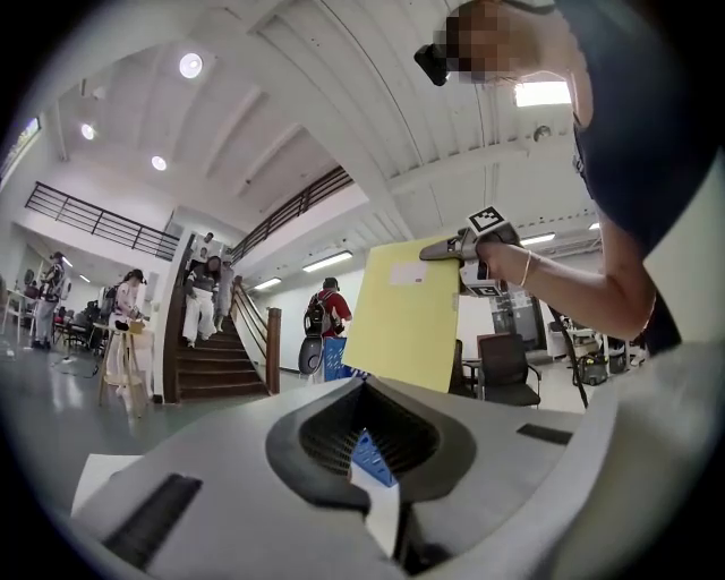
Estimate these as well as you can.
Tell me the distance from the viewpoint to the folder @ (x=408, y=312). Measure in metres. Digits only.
0.341
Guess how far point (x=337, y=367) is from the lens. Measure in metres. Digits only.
0.448
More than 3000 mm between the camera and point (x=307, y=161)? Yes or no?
Yes
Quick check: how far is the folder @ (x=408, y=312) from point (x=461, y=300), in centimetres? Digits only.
238.8
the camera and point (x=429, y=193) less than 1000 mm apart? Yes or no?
No
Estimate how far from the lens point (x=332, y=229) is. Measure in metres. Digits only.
2.411
